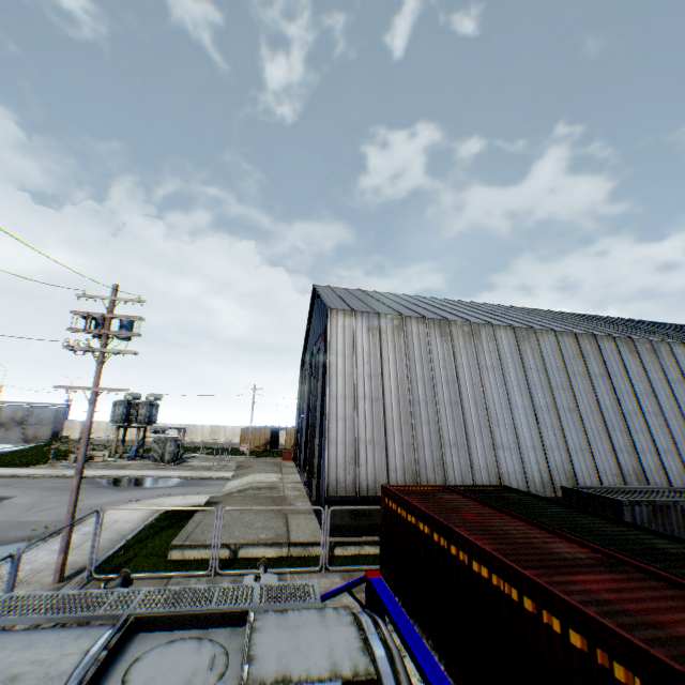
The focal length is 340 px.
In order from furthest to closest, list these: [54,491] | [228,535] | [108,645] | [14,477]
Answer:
[14,477], [54,491], [228,535], [108,645]

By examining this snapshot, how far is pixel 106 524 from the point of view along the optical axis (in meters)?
16.3

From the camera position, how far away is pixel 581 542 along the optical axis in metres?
7.29

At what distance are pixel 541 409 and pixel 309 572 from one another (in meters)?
14.7

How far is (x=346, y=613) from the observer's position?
14.0 ft

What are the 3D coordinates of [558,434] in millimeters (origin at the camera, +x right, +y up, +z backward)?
(11728, -4976, -18625)

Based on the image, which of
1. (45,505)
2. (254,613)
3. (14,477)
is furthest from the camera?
(14,477)

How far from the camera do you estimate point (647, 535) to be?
8.23 m

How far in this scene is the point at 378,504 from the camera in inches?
606

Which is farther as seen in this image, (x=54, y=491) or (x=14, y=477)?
(x=14, y=477)

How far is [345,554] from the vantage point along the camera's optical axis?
1392 cm

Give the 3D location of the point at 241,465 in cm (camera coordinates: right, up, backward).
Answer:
(-1020, -1236, -3453)

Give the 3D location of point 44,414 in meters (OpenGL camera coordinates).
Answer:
(-47.21, -11.44, -54.25)

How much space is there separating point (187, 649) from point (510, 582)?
16.9 ft

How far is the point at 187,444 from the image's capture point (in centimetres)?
5703

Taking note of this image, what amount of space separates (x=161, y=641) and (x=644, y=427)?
25.4m

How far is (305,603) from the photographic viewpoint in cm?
444

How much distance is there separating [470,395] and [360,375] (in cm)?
618

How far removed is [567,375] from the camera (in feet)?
66.7

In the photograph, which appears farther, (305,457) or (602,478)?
(305,457)

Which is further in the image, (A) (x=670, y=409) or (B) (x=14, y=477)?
(B) (x=14, y=477)

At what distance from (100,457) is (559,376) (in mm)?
42800

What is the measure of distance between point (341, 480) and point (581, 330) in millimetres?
19195
